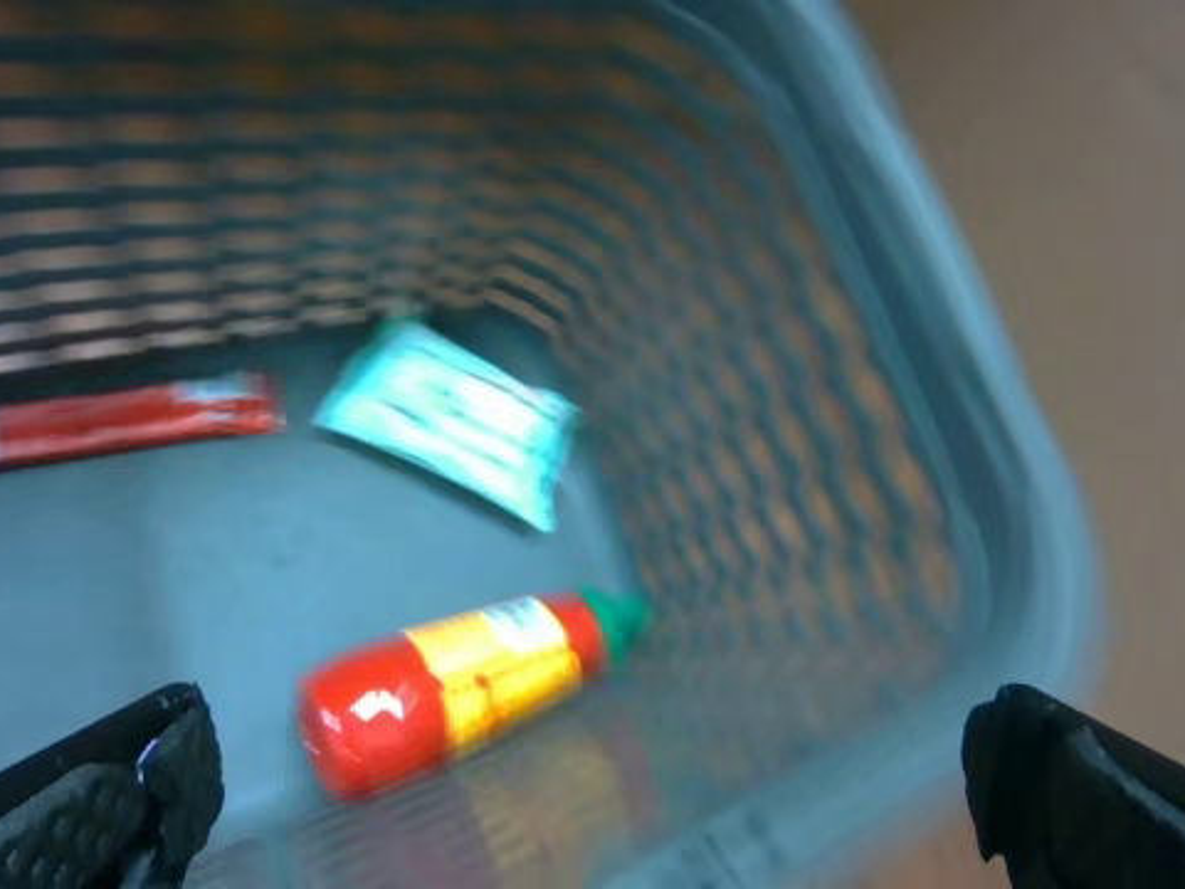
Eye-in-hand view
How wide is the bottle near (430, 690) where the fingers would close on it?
around 5.7 centimetres
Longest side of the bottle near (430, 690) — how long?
around 18.1 centimetres
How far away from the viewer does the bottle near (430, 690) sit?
around 35.0 centimetres
